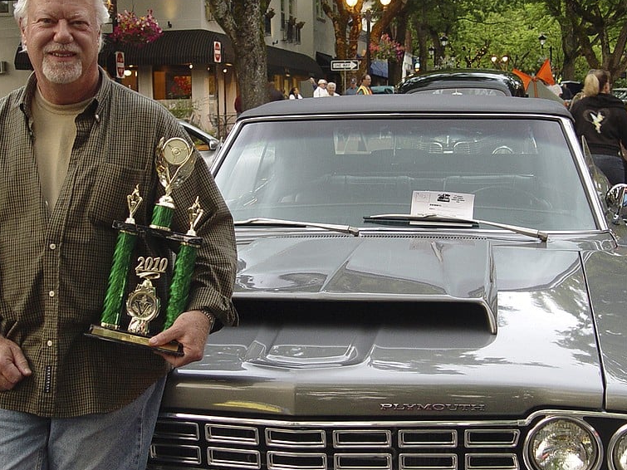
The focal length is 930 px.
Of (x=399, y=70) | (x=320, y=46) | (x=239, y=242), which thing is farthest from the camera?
(x=320, y=46)

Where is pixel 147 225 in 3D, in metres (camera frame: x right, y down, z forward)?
(-0.40, -0.02, 2.26)

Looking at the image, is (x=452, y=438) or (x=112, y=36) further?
(x=112, y=36)

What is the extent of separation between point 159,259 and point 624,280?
166cm

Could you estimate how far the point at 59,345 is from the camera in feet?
7.21

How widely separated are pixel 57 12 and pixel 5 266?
0.63 meters

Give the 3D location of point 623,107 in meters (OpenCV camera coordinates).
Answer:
(3.00, -1.23, 8.93)

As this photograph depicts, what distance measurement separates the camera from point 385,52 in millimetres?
33726

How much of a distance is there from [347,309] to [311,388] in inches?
19.2

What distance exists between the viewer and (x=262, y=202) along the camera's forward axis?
3934 mm

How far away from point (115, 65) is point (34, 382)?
18157 mm

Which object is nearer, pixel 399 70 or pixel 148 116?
pixel 148 116

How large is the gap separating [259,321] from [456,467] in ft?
2.47

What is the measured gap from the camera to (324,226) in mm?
3649

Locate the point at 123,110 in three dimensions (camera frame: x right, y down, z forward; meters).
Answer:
(-0.48, -0.31, 2.33)

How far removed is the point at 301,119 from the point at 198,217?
1.91m

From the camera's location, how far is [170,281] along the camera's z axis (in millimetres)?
2256

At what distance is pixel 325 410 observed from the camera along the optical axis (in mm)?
2269

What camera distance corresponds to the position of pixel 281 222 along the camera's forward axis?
3.70m

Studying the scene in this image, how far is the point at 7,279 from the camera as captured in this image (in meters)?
2.27

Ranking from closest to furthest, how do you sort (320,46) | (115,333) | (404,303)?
(115,333) → (404,303) → (320,46)

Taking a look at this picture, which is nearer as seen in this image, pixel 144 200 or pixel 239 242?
pixel 144 200

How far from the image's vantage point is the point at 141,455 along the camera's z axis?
2.29 meters
